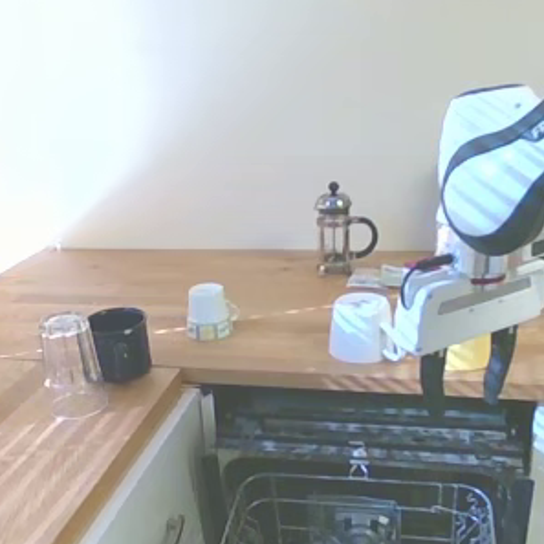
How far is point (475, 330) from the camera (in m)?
0.774
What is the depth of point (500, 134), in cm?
57.6
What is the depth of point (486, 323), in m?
0.779
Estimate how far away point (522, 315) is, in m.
0.804
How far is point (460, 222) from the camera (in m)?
0.608
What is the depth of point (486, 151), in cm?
58.2
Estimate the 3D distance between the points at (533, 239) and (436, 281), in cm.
13.3
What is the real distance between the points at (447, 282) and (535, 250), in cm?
10.9
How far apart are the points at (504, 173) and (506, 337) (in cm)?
29.0
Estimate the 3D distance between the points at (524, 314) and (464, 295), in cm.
10.0
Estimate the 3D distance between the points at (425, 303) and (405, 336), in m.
0.040
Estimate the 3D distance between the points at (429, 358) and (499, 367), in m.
0.110
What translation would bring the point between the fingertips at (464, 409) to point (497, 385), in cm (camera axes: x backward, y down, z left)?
-0.1, -2.7, -3.8
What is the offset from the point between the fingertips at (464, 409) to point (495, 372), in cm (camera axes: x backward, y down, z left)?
0.1, -4.2, -3.5
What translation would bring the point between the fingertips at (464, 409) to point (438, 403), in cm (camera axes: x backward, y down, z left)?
4.1, -1.0, 4.2
